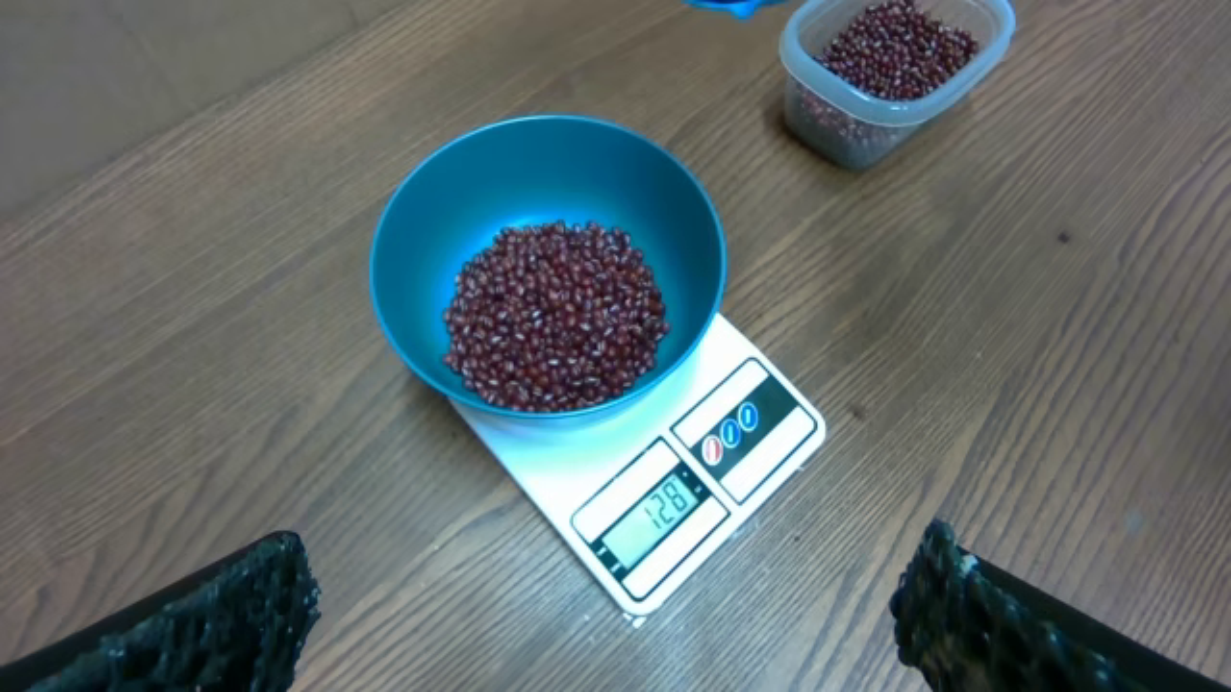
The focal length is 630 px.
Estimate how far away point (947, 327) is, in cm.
39.9
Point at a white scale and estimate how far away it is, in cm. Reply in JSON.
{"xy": [647, 479], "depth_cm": 33.3}
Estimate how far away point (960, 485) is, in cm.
35.5
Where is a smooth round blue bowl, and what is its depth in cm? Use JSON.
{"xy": [541, 170], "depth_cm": 35.6}
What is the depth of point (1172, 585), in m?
0.334
